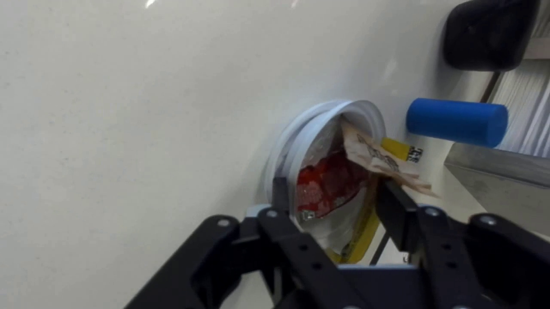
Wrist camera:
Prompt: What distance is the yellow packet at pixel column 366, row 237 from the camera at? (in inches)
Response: It's 7.7 inches away.

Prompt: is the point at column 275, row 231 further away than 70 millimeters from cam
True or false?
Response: true

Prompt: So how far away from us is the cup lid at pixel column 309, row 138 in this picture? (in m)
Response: Close to 0.167 meters.

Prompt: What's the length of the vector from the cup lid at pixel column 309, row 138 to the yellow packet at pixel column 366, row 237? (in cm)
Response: Around 7.6 centimeters, point to point.

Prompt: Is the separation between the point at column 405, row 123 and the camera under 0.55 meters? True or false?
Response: true

